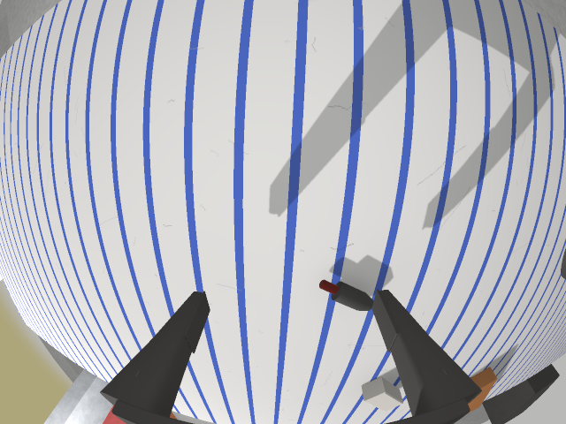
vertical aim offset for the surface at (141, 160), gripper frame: Up: 67 mm
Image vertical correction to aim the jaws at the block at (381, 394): Down
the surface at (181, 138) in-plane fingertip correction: Left: 59 mm, then up: 77 mm
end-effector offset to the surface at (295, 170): Right: 2 mm, then up: 59 mm, then forward: 29 mm
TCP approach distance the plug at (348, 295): 12 mm
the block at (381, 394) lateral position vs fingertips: Right: 80 mm
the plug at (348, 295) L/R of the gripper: Right
